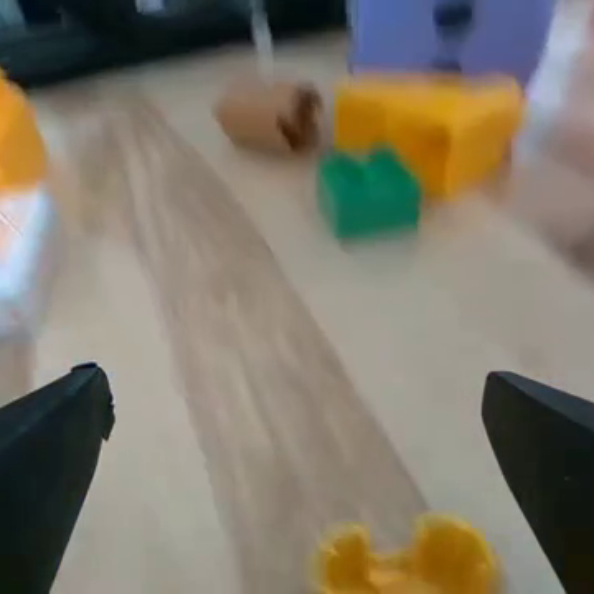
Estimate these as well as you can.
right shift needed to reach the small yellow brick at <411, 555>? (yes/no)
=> yes
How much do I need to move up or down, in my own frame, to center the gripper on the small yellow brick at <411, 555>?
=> 2.8cm down
